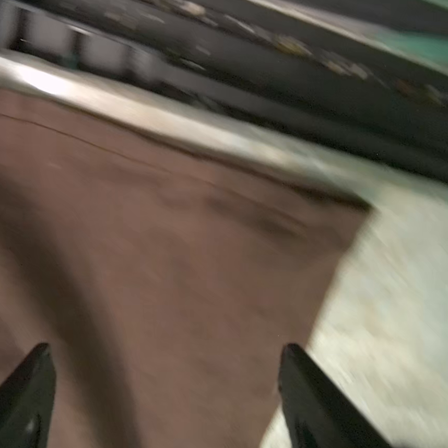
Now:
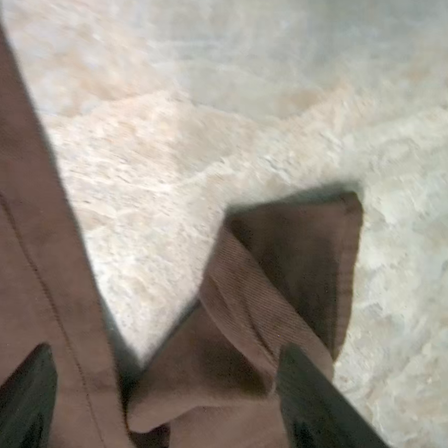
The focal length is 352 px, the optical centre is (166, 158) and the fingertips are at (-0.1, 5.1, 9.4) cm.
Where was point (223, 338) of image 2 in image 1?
out of view
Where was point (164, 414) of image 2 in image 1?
out of view
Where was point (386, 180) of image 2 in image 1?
out of view
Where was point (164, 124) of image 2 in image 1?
[398, 369]
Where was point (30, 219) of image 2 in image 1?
[261, 377]
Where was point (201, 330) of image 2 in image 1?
out of view
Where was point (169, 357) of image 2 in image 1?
out of view
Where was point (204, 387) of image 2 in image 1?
out of view
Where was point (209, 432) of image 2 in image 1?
out of view
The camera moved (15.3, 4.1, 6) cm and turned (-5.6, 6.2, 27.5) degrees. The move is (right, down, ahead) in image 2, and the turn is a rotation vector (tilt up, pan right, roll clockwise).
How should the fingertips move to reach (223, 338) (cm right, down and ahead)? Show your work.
Same point in image 1: out of view, so can't triangulate
Estimated depth ≈ 20.3 cm
Right of the camera ≈ 3.3 cm
Down from the camera ≈ 9.7 cm
Offset = (right, down, depth) - fingertips = (3.3, 9.7, 20.3) - (-0.1, 5.1, 9.4) = (3.4, 4.6, 10.9) cm
Would closing now pinch that exact spot? no
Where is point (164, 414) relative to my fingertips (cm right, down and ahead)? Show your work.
Same point in image 1: out of view, so can't triangulate
Estimated depth ≈ 21.3 cm
Right of the camera ≈ -0.1 cm
Down from the camera ≈ 14.5 cm
Offset = (right, down, depth) - fingertips = (-0.1, 14.5, 21.3) - (-0.1, 5.1, 9.4) = (0.0, 9.4, 11.9) cm
Would closing now pinch that exact spot? no
